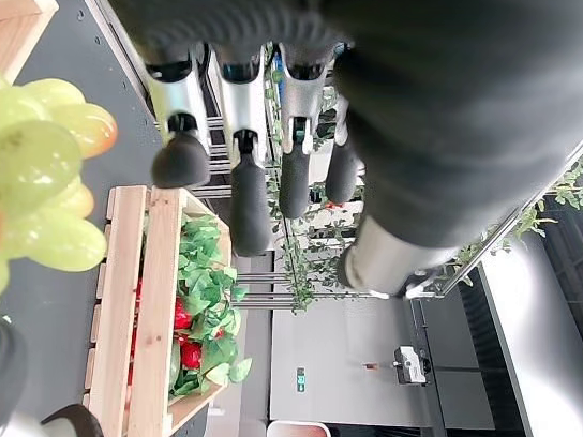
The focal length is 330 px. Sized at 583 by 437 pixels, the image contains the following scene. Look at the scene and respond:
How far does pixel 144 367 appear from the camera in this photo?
1.581ft

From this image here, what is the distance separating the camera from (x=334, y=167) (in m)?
0.167

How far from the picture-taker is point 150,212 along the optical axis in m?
0.589

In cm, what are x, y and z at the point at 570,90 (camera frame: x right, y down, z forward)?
(4.0, -1.8, 5.1)

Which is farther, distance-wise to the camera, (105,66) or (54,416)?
(105,66)

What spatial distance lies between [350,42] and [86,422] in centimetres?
29.9

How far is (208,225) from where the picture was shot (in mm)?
651

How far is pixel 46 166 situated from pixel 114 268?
0.451 metres

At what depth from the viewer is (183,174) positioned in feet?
0.380

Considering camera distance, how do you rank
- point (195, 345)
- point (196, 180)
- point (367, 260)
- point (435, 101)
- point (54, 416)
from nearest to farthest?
point (435, 101)
point (367, 260)
point (196, 180)
point (54, 416)
point (195, 345)

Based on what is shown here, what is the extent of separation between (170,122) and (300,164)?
0.061 metres

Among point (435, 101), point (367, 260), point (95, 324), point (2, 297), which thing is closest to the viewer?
point (435, 101)

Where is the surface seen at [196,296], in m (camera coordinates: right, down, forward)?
(-0.186, 0.152, 0.640)

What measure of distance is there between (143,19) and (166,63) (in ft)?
0.093

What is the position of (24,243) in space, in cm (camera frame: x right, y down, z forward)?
(-11.4, 1.1, 14.0)

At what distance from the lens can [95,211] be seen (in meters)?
0.535

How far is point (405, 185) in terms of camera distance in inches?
2.66

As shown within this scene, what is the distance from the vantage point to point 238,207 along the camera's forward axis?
0.432 feet

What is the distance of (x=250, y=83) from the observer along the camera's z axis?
0.409 ft

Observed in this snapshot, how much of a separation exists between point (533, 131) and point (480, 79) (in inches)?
0.51

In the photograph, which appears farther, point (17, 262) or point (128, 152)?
point (128, 152)

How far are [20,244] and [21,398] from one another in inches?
13.55
